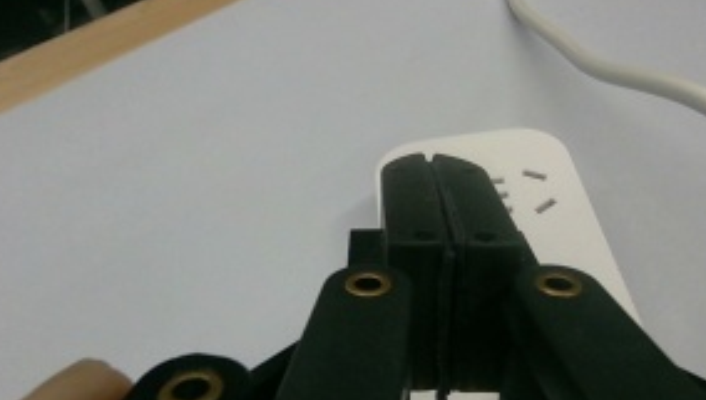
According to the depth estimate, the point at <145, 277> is 8.6 inches from the camera.
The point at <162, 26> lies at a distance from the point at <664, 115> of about 12.6 inches.
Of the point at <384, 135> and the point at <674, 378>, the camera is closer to the point at <674, 378>.
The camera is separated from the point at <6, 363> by 8.0 inches.
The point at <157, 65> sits 12.8 inches from the camera.
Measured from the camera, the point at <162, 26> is 15.2 inches away.
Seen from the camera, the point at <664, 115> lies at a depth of 9.1 inches.
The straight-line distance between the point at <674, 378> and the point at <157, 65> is 12.7 inches.
